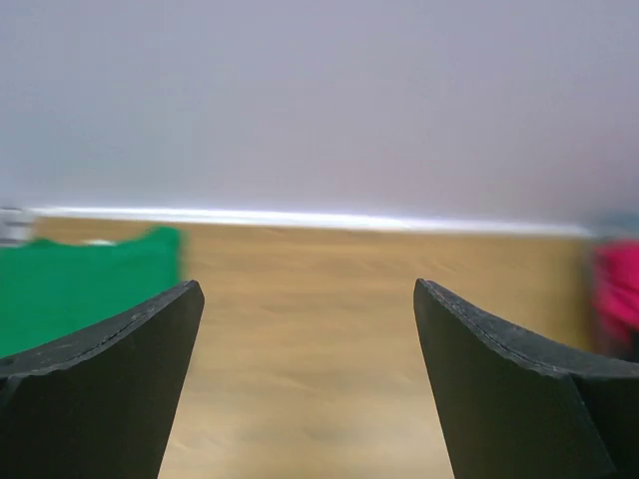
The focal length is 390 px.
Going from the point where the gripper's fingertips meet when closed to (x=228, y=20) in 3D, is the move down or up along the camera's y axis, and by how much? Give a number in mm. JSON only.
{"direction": "up", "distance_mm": 230}

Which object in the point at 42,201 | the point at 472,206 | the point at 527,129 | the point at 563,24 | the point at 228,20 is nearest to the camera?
the point at 228,20

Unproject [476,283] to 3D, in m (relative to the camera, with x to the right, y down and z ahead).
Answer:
(0.259, 0.065, 0.652)

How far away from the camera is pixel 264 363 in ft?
1.74

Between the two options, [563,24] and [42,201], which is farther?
[42,201]

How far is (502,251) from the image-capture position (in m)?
0.70

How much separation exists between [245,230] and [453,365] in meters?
0.55

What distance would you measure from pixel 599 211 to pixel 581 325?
23.5cm

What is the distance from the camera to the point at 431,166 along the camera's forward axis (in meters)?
0.58

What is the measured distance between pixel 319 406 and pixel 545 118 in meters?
0.49

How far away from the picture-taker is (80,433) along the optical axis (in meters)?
0.08

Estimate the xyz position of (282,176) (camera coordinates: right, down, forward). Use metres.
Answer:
(-0.059, -0.101, 0.574)

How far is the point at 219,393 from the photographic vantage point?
0.50 metres

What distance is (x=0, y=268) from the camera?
1.736ft

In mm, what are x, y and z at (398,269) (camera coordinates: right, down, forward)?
(125, 41, 640)

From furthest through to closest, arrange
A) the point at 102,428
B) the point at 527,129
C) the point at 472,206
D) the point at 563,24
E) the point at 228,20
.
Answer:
the point at 472,206
the point at 527,129
the point at 563,24
the point at 228,20
the point at 102,428

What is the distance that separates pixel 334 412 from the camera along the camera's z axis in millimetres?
514

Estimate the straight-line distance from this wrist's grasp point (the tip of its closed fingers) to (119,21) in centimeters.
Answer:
36.0

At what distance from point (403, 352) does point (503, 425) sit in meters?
0.51

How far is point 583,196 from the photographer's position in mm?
685

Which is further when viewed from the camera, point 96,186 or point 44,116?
point 96,186

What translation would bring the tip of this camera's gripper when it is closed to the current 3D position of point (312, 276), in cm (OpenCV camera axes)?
(-1.0, 3.3, 45.8)

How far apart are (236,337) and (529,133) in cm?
49.5

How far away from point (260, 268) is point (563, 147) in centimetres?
48.4

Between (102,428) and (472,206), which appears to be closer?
(102,428)

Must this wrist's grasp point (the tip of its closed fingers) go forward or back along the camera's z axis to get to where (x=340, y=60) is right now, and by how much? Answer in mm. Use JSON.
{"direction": "forward", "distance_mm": 267}

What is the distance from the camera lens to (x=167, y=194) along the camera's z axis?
589 millimetres
